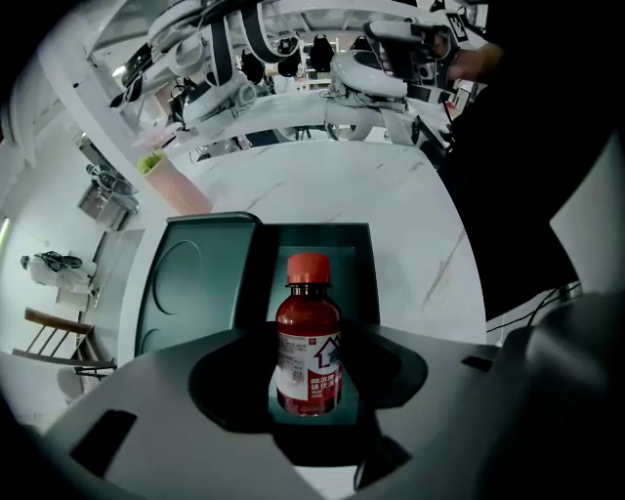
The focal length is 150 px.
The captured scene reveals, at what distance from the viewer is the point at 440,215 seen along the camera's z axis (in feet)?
0.674

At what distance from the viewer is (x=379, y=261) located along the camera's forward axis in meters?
0.190

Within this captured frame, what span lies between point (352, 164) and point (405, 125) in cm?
42.5

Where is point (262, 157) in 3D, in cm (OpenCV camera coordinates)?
(-11.5, -22.2, 31.2)

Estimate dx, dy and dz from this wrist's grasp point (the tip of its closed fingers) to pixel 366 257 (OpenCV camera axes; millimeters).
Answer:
(52, -45, 40)

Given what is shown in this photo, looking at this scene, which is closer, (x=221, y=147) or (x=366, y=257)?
(x=366, y=257)

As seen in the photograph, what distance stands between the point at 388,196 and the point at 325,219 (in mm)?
120

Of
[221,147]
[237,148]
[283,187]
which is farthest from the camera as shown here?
[237,148]

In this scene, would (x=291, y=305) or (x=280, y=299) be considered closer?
(x=291, y=305)

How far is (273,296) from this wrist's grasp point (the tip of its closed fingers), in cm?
9.3

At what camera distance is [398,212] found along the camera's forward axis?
216 mm

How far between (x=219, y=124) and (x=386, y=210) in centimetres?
77.3

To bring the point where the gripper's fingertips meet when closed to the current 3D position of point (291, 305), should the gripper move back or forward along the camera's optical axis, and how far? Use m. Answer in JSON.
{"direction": "back", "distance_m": 0.019}

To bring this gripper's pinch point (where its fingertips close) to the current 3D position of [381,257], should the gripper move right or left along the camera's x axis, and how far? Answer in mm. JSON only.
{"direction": "right", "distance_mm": 90}

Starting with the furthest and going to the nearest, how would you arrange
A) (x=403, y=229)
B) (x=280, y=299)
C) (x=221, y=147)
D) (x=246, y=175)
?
(x=221, y=147) > (x=246, y=175) > (x=403, y=229) > (x=280, y=299)

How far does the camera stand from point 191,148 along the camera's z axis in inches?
21.73

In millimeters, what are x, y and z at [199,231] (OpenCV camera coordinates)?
(-134, -21, 153)

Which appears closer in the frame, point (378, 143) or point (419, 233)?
point (419, 233)

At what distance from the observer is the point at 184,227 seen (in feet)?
0.522

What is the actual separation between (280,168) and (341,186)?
0.449ft

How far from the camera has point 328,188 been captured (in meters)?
0.248

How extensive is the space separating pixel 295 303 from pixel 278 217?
0.566 feet

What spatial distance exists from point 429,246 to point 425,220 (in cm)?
4.9

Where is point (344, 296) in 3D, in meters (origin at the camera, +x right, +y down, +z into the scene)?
(0.042, 0.058, 0.176)

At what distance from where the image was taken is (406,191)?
0.759 ft

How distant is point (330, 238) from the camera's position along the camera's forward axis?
0.588 feet

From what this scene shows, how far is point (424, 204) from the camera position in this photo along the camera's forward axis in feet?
0.713
